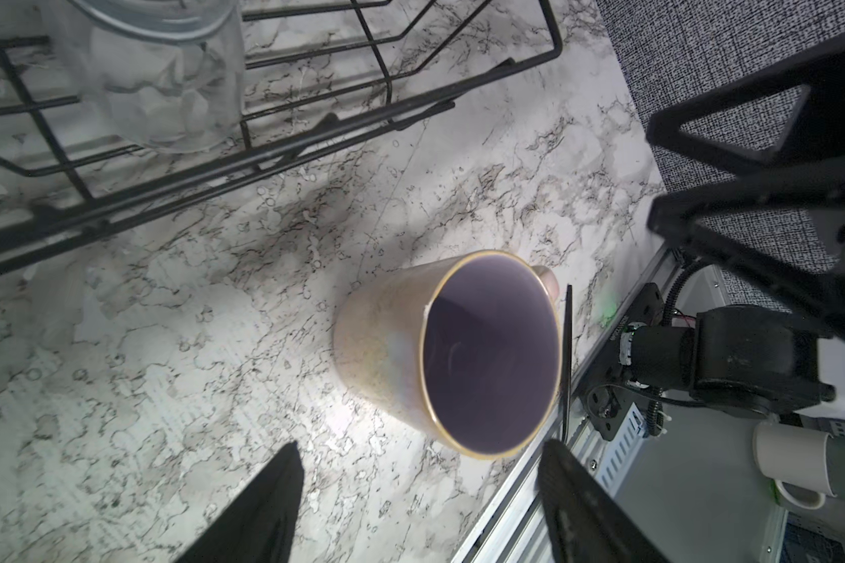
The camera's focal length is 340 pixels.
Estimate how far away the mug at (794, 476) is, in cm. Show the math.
Real size ≈ 12.2 cm
Edge pixels: (789, 426), (797, 505)
Apparent size = sqrt((797 - 789)^2 + (505 - 426)^2) = 79 px
Depth = focal length * real size / apparent size = 340 * 12.2 / 79 = 52.5 cm
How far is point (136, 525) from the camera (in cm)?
17.0
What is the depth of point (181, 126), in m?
0.15
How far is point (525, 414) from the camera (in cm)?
16.6
